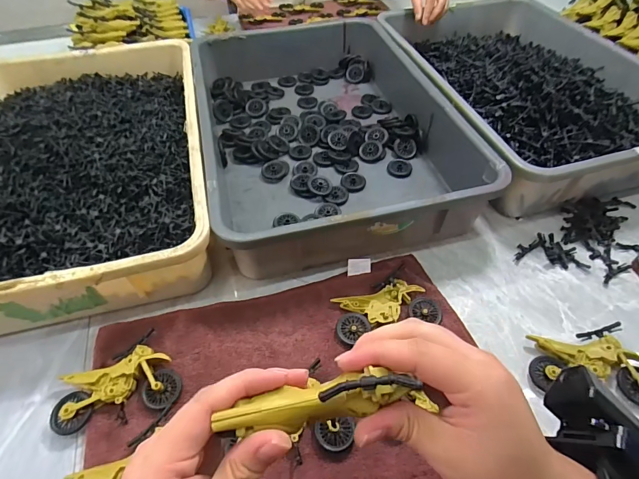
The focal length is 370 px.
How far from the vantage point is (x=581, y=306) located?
44.6 centimetres

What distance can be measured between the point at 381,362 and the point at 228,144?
513 millimetres

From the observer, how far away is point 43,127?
1.793ft

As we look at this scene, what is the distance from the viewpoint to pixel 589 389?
222 mm

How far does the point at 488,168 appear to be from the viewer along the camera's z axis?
1.560 ft

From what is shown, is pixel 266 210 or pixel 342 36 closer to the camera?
pixel 266 210

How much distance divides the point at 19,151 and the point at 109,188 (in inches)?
6.02

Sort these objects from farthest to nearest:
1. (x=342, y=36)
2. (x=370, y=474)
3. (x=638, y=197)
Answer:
(x=342, y=36), (x=638, y=197), (x=370, y=474)

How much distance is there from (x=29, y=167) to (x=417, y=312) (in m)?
0.546

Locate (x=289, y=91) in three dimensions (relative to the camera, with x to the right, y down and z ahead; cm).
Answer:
(-5.9, -29.3, 74.1)

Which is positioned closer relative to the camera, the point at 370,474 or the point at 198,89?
the point at 370,474

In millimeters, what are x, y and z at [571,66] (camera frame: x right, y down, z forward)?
(407, -279, 603)

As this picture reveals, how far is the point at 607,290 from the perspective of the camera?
45.9 cm

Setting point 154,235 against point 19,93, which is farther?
point 19,93

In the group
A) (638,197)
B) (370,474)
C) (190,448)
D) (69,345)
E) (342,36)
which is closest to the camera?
(190,448)

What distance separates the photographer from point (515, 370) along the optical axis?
1.309 ft

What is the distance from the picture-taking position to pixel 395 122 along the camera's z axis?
0.650 metres

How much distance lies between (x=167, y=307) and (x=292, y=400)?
31.3 cm

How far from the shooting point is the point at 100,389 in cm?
36.4

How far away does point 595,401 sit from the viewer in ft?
0.717

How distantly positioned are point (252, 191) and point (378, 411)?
42.7 cm

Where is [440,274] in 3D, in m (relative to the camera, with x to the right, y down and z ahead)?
(0.153, 0.045, 0.474)

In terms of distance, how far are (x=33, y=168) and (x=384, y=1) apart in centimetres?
93.1
